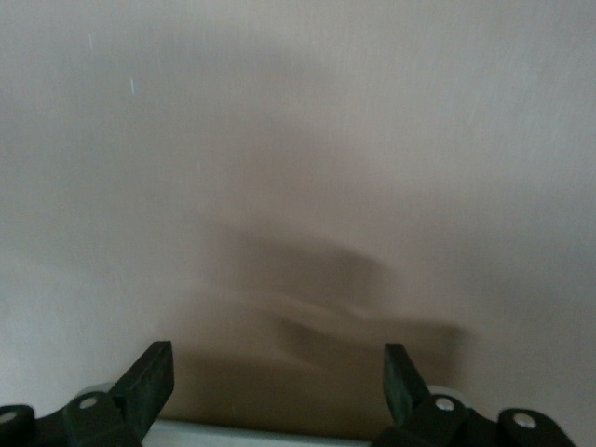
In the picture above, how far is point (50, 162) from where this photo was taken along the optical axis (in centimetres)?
18.4

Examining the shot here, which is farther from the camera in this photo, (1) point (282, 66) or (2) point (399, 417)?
(1) point (282, 66)

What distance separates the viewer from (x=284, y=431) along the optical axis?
234mm

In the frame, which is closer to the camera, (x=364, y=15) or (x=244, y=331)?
(x=364, y=15)

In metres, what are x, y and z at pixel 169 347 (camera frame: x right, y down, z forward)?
(-0.054, 0.050, 0.149)

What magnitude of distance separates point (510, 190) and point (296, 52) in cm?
11.2

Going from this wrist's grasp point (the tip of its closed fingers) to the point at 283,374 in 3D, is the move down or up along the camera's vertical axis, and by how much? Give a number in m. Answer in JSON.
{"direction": "down", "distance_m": 0.026}

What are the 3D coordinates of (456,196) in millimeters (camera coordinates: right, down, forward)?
(72, -14, 165)

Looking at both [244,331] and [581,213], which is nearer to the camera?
[581,213]

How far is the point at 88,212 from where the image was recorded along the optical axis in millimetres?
192

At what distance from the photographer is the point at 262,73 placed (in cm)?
15.6

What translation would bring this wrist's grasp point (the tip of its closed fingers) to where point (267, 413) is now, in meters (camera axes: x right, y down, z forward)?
(-0.011, 0.057, 0.066)

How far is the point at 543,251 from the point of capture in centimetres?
16.9

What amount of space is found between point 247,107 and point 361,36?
5.7 centimetres

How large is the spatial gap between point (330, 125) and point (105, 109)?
0.107 m

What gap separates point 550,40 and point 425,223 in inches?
3.42

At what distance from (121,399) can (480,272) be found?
6.38 inches

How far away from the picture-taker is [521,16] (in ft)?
0.451

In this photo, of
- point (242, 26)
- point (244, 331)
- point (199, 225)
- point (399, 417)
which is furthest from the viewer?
point (244, 331)

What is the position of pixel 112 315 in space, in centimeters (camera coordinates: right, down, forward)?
(-11.4, 5.3, 21.6)

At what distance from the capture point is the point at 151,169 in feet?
0.587

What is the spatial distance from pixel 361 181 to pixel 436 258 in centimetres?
5.4

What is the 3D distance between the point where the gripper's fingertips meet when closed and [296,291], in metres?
0.042

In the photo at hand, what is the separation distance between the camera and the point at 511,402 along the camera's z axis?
0.667ft

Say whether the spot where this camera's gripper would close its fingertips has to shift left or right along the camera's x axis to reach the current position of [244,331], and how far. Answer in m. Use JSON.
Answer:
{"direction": "left", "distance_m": 0.022}

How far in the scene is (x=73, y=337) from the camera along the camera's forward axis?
226 mm

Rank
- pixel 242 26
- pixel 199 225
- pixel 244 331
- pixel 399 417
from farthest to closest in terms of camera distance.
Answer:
pixel 244 331, pixel 199 225, pixel 242 26, pixel 399 417
